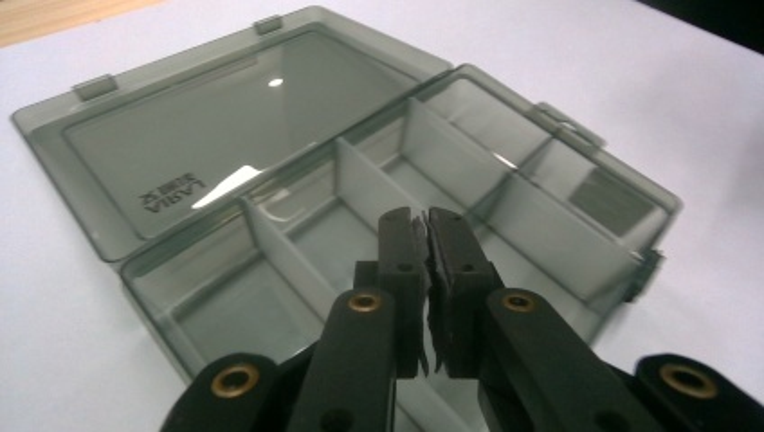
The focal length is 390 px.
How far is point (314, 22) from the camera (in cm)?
28.7
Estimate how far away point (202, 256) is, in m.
0.177
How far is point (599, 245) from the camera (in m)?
0.163
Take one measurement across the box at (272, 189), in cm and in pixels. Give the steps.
Actual span ≈ 26.5 cm
Opposite edges: (70, 209), (614, 158)
Span in the image = √((614 − 70)² + (209 − 158)²) = 546 px
